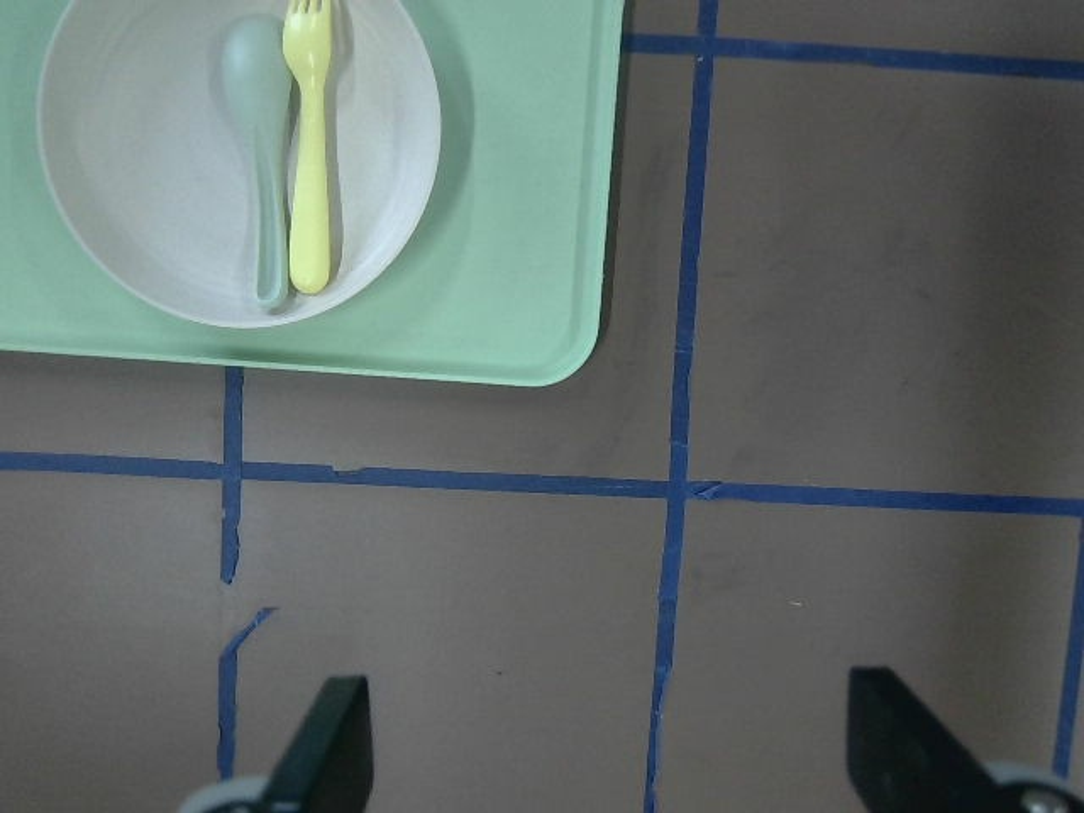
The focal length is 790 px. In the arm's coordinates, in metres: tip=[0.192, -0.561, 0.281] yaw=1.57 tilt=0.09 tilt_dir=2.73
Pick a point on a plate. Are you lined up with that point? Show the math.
Plate: at (138, 143)
Spot straight below the gripper: (555, 500)
Offset right in the picture ≈ -0.213 m
Offset up in the picture ≈ 0.196 m
Picture right, in the arm's axes = (cos(yaw), sin(yaw)) = (cos(1.57), sin(1.57)) = (0.001, 1.000)
Picture up, in the arm's axes = (-sin(yaw), cos(yaw)) = (-1.000, 0.001)
Move = offset right · picture right + offset up · picture up = -0.213 · (0.001, 1.000) + 0.196 · (-1.000, 0.001) = (-0.196, -0.213) m
New position = tip + move = (0.192, -0.561) + (-0.196, -0.213) = (-0.004, -0.774) m
Distance to move = √((-0.196)² + (-0.213)²) = 0.289 m
Lined up (within 0.02 m)? 0.289 ≥ 0.02, so no
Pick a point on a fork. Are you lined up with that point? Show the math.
Fork: at (307, 29)
Spot straight below the gripper: (555, 500)
Offset right in the picture ≈ -0.118 m
Offset up in the picture ≈ 0.243 m
Picture right, in the arm's axes = (cos(yaw), sin(yaw)) = (cos(1.57), sin(1.57)) = (0.001, 1.000)
Picture up, in the arm's axes = (-sin(yaw), cos(yaw)) = (-1.000, 0.001)
Move = offset right · picture right + offset up · picture up = -0.118 · (0.001, 1.000) + 0.243 · (-1.000, 0.001) = (-0.243, -0.118) m
New position = tip + move = (0.192, -0.561) + (-0.243, -0.118) = (-0.051, -0.679) m
Distance to move = √((-0.243)² + (-0.118)²) = 0.270 m
Lined up (within 0.02 m)? 0.270 ≥ 0.02, so no
